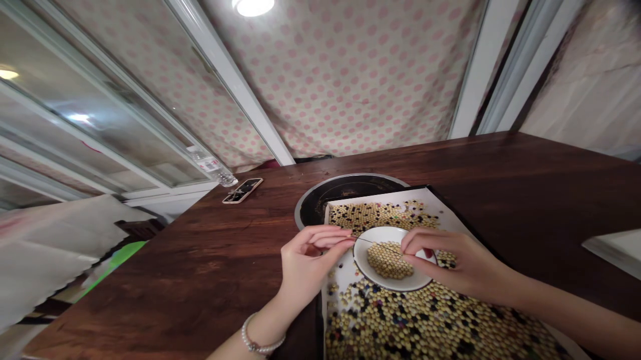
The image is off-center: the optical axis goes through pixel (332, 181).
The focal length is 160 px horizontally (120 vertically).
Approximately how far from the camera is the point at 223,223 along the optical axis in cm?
44.5

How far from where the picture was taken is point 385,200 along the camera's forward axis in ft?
1.252

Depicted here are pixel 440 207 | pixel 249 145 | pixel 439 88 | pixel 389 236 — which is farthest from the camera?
pixel 249 145

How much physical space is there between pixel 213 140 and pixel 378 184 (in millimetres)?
781

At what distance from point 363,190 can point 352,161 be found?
223 millimetres

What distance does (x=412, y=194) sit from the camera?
0.381 metres

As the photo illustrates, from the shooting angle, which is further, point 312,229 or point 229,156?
point 229,156

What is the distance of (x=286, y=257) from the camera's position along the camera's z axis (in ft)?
0.620

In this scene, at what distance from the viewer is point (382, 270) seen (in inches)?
9.23

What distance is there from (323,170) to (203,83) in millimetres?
571

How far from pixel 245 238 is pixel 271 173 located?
0.405 m

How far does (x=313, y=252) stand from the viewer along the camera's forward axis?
8.64 inches

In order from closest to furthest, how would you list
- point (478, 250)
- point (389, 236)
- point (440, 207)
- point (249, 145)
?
point (478, 250)
point (389, 236)
point (440, 207)
point (249, 145)

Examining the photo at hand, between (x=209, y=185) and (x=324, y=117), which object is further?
(x=209, y=185)

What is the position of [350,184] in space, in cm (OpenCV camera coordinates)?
(5.5, 1.0, 47.6)

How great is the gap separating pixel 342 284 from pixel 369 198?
233 mm

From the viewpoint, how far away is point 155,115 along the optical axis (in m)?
0.646

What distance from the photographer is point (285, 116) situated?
2.053ft

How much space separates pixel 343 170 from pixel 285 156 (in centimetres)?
29.1

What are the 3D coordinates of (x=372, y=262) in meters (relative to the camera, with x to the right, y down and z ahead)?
(0.063, 0.168, 0.248)

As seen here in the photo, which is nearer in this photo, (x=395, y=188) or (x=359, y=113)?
(x=395, y=188)

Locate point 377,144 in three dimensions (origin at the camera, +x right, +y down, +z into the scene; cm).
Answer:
(20.3, -22.5, 71.1)

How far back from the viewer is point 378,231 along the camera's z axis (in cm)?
26.6
